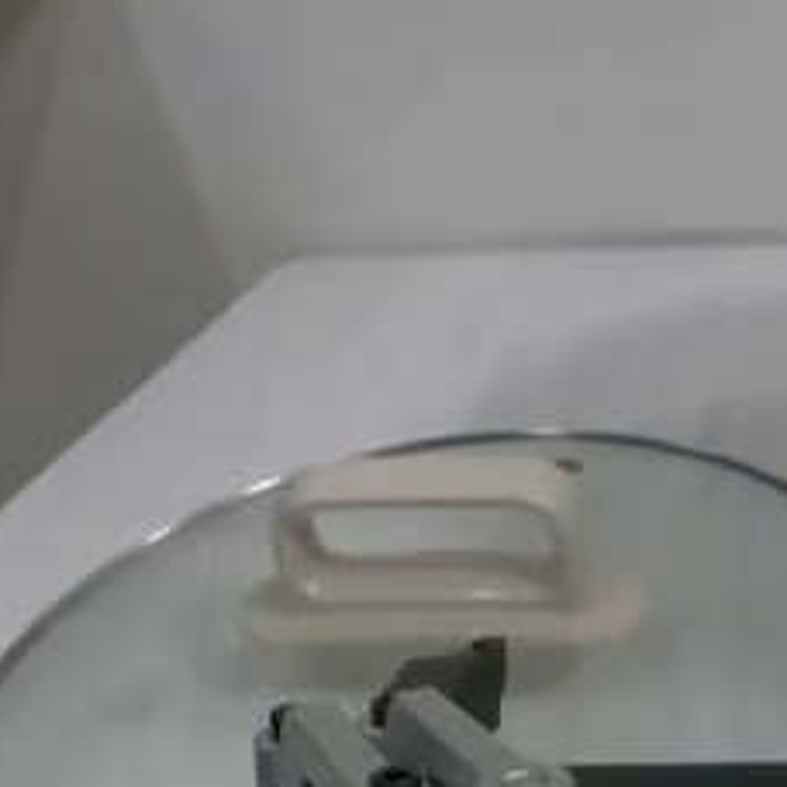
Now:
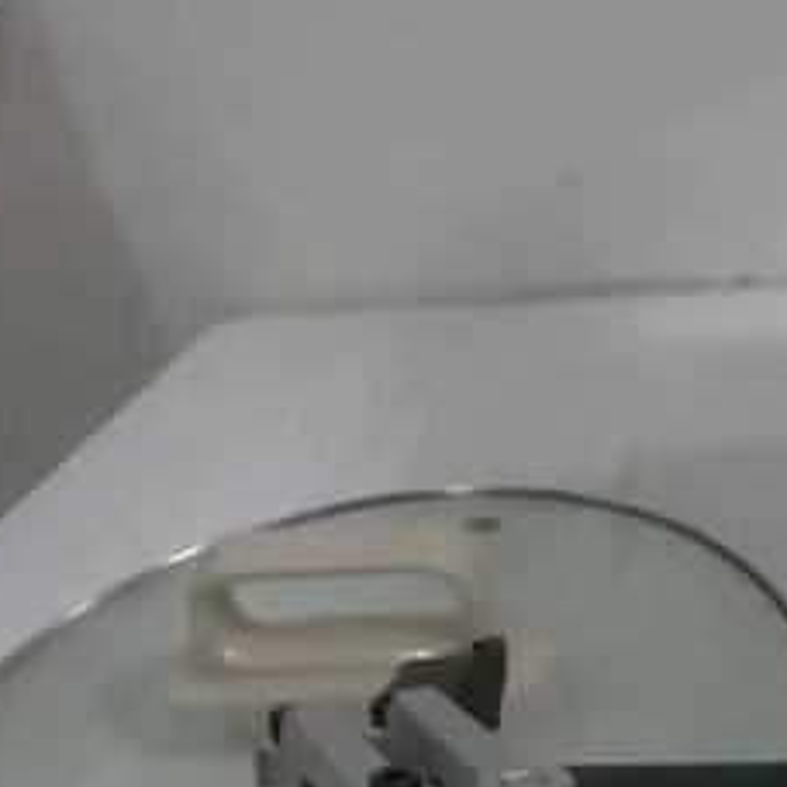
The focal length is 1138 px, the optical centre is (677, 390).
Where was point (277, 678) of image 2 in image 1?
[361, 613]
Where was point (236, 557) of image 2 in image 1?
[321, 487]
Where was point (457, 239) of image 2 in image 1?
[527, 182]
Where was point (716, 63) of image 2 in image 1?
out of view
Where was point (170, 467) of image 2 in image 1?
[239, 403]
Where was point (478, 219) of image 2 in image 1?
[549, 161]
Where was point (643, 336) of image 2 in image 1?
[718, 284]
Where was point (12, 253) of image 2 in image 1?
[79, 187]
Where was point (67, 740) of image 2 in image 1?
[140, 671]
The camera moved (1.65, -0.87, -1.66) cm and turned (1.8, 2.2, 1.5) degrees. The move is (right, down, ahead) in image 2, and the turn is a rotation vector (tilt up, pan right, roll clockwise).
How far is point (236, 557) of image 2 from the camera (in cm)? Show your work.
In image 1: (321, 487)
Lens distortion: small
With the camera's turn undone = (321, 487) rotated by (-1.8, -2.2, -1.5) degrees = (274, 535)
Parallax in x = 274 - 236 = 38 px
Pixels from centre = 274 - 677 = -403 px
Depth = (focal length * move right - pixels from centre * move ahead) / parallax = (1138 * 1.65 - (-403) * (-1.66)) / 38 = (1877.7 - 668.98) / 38 = 1208.72 / 38 = 31.8 cm
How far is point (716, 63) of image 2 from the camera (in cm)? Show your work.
In image 1: out of view, so can't triangulate
Estimated depth: about 64.4 cm
